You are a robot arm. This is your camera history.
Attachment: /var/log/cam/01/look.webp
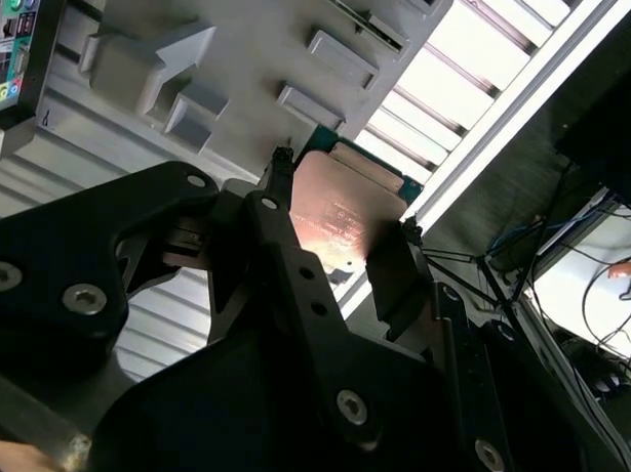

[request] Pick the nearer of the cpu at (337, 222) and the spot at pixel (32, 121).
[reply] The cpu at (337, 222)
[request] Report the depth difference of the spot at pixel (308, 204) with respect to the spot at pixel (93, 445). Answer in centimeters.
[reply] Roughly 9.3 centimetres
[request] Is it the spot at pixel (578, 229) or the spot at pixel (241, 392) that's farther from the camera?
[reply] The spot at pixel (578, 229)
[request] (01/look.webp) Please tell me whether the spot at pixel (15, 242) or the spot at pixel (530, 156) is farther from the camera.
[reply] The spot at pixel (530, 156)
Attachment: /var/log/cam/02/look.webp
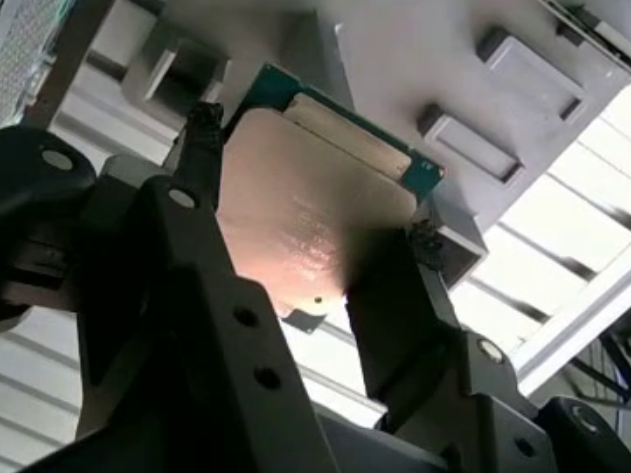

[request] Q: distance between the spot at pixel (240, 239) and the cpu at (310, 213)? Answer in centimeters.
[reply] Roughly 1.6 centimetres
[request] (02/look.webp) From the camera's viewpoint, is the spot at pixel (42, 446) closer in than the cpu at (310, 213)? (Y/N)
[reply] N
